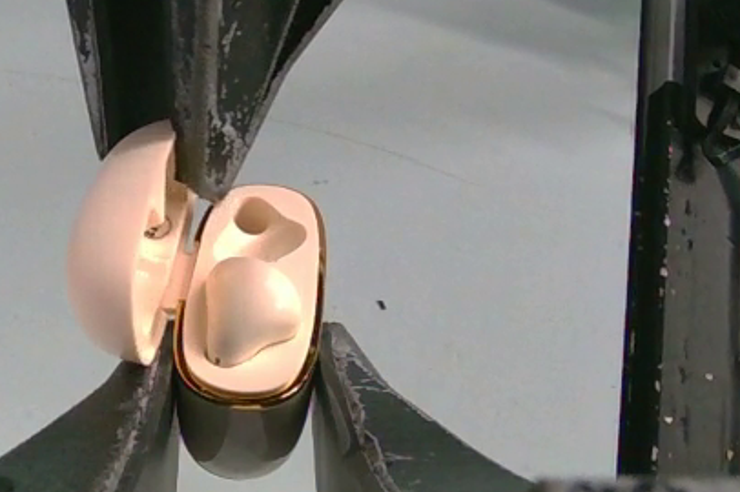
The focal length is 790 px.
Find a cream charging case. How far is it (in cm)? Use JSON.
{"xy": [221, 283], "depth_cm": 12.0}
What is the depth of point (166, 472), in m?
0.098
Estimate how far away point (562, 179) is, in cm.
45.3
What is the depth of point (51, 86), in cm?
40.1
